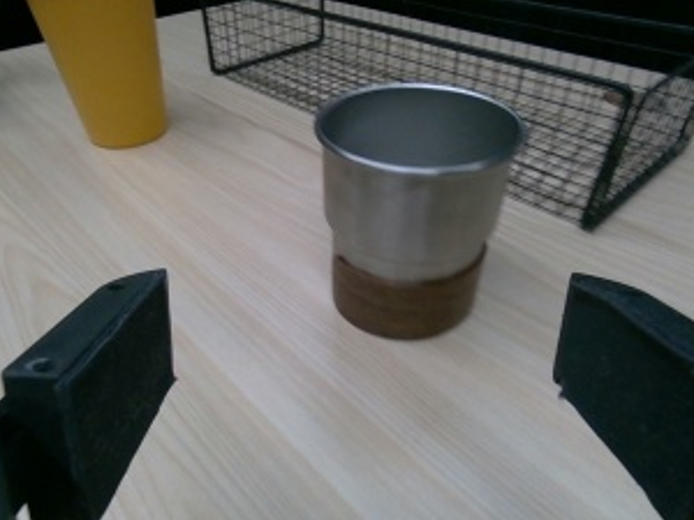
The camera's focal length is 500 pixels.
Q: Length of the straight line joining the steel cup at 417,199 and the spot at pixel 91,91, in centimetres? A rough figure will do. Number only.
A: 26
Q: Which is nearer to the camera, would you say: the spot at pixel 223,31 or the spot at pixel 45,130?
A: spot at pixel 45,130
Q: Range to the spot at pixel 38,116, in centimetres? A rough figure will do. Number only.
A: 40
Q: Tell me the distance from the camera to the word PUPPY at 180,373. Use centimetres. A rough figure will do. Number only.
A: word PUPPY not found
